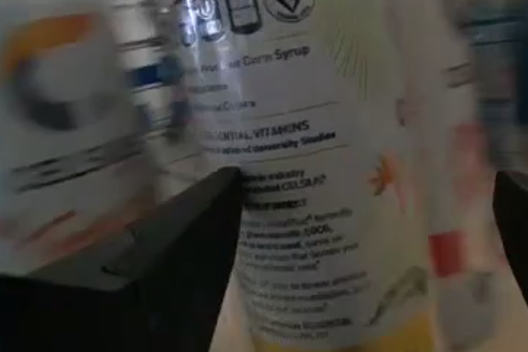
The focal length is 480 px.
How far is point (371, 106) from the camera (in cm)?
10.5
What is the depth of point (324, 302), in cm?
10.8
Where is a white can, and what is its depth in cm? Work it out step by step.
Position in the image: (305, 122)
Edge pixels: (205, 150), (402, 110)
Apparent size = √((402 - 205)² + (150 - 110)²) = 201 px
True size ≈ 4.6 cm
Depth = focal length · true size / apparent size = 480 · 4.6 / 201 = 11.0 cm
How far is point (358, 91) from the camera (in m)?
0.103
